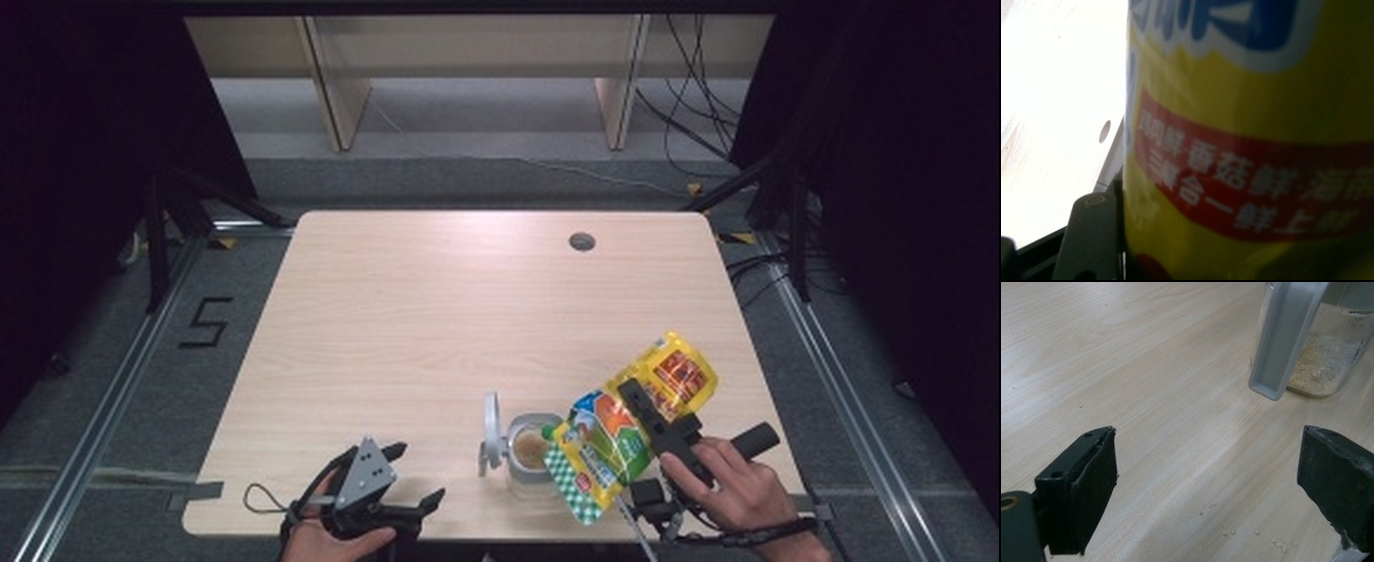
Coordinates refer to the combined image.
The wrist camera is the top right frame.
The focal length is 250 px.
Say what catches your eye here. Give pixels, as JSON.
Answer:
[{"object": "pouch", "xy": [1289, 146]}]

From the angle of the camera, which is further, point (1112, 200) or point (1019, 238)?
point (1019, 238)

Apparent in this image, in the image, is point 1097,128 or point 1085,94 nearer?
point 1085,94

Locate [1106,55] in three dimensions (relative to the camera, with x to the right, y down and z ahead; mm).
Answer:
(-127, -133, 397)

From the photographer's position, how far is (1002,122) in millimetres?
225

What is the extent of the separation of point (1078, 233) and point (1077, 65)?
29.9 cm

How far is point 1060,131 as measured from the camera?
13.26 inches

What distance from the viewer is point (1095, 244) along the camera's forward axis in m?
0.065

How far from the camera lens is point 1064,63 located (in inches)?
11.44

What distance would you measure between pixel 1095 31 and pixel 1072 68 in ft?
0.209

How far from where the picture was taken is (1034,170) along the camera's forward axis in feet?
0.996

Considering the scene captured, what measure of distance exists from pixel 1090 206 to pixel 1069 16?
0.260m

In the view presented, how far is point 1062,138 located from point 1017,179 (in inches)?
3.33

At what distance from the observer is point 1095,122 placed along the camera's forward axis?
1.492ft

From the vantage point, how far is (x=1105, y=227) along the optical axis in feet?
0.235

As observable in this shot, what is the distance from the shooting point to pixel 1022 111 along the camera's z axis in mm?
246

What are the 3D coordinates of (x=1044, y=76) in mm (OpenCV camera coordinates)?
(-149, -66, 262)

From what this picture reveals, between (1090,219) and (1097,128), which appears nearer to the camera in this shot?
(1090,219)
